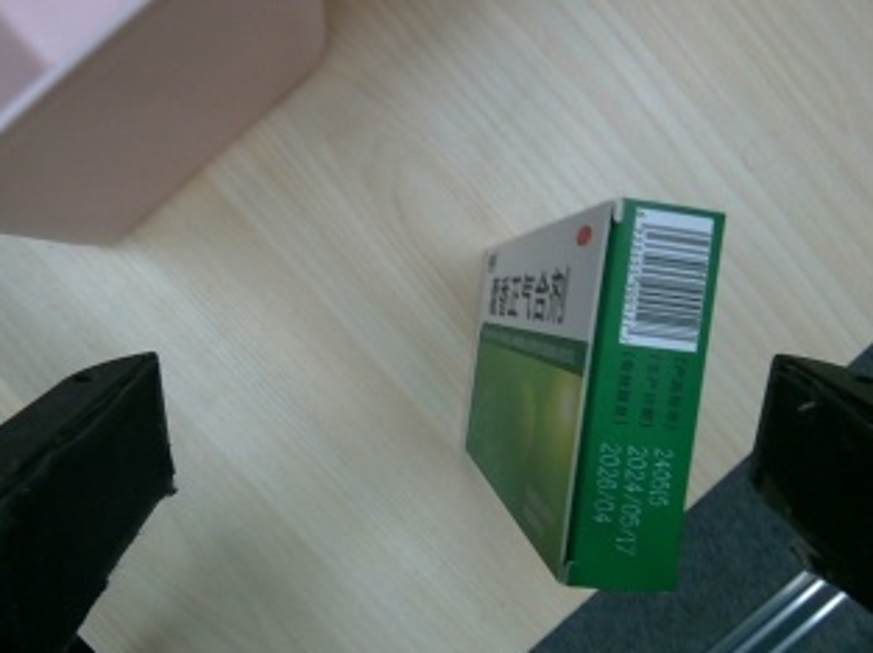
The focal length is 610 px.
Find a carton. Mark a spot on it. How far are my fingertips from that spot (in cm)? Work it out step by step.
Where the fingertips would meet: at (454, 369), depth: about 11.2 cm
Carton: at (589, 389), depth: about 13.9 cm
Forward = object depth - fingertip depth = 13.9 - 11.2 = 2.7 cm
Right of the fingertips: about 3.3 cm
Down from the fingertips: about 0.6 cm
Straight-line distance = sqrt(forward^2 + right^2 + down^2) = sqrt(2.7^2 + 3.3^2 + 0.6^2) = 4.3 cm
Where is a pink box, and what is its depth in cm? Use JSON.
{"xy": [54, 118], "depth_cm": 15.6}
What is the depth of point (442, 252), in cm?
27.7
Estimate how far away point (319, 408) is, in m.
0.28
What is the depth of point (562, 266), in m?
0.17
